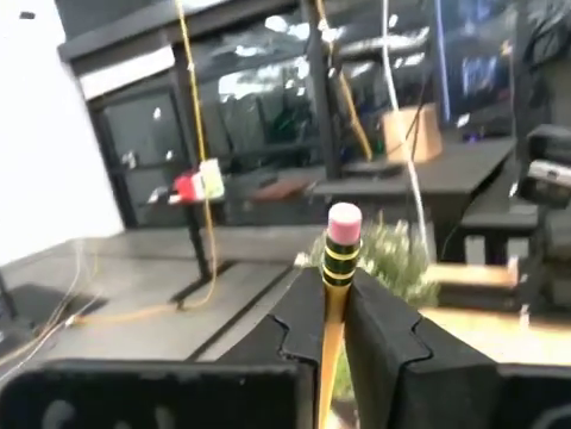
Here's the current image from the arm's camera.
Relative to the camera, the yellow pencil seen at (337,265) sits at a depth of 0.3 feet.
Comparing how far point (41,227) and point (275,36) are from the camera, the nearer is point (275,36).
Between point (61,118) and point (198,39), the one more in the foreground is point (198,39).
